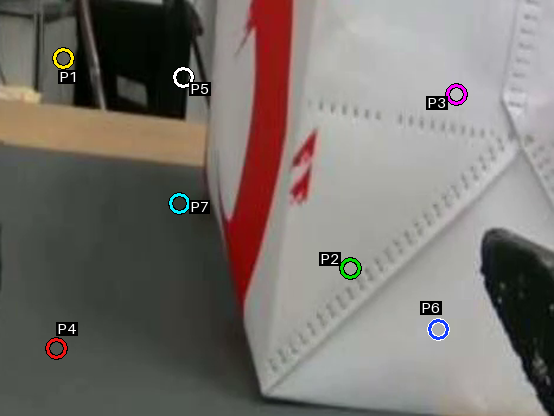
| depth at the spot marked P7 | 468 millimeters |
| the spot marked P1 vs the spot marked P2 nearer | the spot marked P2 |
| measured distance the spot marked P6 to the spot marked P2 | 43 millimeters |
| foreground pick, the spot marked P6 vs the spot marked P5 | the spot marked P6 |
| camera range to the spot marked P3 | 234 millimeters |
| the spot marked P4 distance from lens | 245 millimeters |
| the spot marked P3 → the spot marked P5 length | 2090 millimeters |
